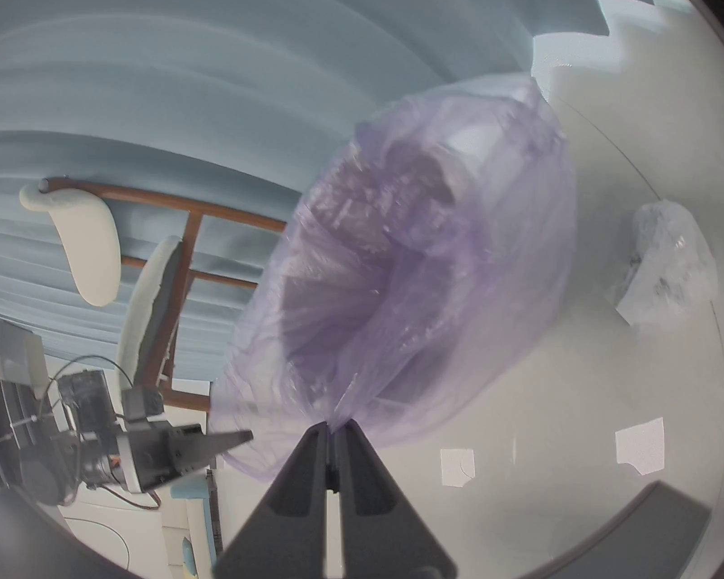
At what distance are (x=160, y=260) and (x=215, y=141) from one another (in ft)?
0.735

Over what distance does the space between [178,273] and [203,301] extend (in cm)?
39.4

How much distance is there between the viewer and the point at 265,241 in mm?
655

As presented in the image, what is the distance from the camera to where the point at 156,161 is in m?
0.319

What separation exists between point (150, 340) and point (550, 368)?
57.3 centimetres

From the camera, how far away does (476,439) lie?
268mm

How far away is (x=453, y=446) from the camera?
28.9cm

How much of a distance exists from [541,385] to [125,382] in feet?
1.746

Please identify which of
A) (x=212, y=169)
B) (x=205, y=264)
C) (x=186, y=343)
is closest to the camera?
(x=212, y=169)

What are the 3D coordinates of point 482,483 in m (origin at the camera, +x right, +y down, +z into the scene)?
(0.169, 0.252, 0.236)

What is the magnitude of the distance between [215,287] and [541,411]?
883 mm

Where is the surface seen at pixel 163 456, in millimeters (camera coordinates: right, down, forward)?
(-157, 133, 119)

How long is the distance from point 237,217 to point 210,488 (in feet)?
11.043

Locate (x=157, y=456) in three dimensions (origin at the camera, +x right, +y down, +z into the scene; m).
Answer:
(-0.158, 0.129, 0.115)

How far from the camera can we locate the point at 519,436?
0.228m

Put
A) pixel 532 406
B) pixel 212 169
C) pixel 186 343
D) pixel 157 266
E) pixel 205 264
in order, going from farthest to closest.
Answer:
pixel 186 343, pixel 205 264, pixel 212 169, pixel 157 266, pixel 532 406

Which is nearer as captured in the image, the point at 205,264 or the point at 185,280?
the point at 185,280

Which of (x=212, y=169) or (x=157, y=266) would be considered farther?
(x=212, y=169)

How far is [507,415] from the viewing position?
0.818 ft

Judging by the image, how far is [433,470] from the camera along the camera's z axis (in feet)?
0.978

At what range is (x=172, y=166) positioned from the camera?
0.340 metres

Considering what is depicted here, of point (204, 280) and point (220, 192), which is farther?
point (204, 280)

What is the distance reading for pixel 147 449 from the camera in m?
0.109
